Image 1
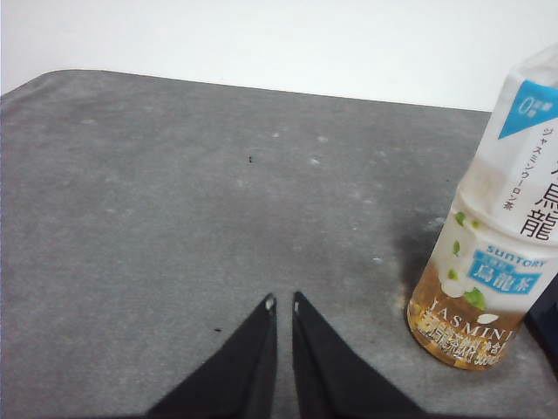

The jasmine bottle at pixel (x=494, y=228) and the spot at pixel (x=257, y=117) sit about 43.4 cm from each other.
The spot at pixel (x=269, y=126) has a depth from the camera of 55.3 cm.
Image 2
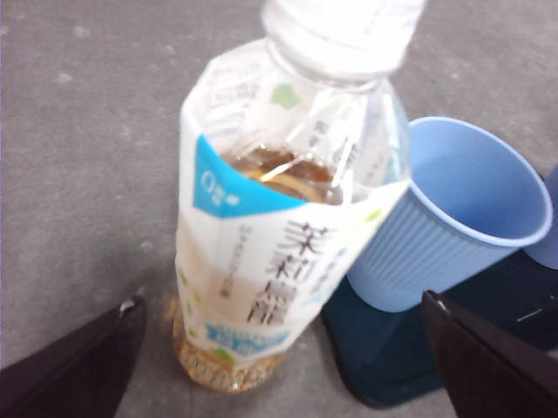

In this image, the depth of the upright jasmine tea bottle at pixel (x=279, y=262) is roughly 10.4 cm.
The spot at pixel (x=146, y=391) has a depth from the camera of 21.1 cm.
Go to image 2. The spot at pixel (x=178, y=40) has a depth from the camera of 40.8 cm.
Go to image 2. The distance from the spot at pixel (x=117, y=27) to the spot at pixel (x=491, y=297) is 41.7 cm.
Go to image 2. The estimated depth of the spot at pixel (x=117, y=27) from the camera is 39.8 cm.
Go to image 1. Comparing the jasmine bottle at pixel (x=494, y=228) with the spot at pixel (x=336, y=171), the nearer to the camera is the jasmine bottle at pixel (x=494, y=228).
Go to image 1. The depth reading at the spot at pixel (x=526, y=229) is 19.0 cm.
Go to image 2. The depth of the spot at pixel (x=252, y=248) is 10.0 cm.
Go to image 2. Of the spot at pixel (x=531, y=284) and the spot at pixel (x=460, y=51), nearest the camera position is the spot at pixel (x=531, y=284).
